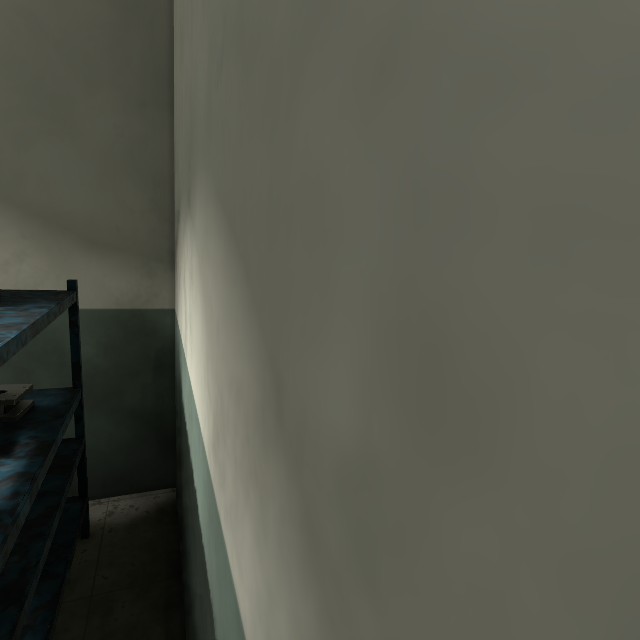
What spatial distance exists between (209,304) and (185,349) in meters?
0.805

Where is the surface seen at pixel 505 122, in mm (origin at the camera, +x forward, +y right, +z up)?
(113, 52, 55)

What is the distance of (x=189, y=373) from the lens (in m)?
1.327

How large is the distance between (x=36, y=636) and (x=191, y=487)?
0.816 m

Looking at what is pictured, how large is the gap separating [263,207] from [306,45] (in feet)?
0.459

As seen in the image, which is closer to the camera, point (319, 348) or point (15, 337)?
point (319, 348)

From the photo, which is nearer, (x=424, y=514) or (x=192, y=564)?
(x=424, y=514)

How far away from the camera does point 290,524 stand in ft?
1.003

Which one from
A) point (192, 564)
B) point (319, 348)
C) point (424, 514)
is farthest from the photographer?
point (192, 564)

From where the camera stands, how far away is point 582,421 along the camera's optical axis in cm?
9.3

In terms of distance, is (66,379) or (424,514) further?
(66,379)

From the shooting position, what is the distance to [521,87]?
10.8cm

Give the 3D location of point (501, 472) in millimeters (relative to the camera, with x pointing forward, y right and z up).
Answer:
(116, 52, -43)

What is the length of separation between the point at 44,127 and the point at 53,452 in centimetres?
161.2

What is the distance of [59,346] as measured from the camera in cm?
227.4

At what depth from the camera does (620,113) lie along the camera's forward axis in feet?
0.279

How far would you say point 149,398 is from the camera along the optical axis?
2.510 meters

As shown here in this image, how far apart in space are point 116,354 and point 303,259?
2.439 meters

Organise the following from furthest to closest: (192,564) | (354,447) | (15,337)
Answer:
(192,564), (15,337), (354,447)

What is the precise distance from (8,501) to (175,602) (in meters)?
1.044

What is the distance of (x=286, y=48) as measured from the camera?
0.302 metres

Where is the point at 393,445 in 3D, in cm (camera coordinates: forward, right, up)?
(16.9, 3.1, -5.2)

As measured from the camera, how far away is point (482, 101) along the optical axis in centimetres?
12.1
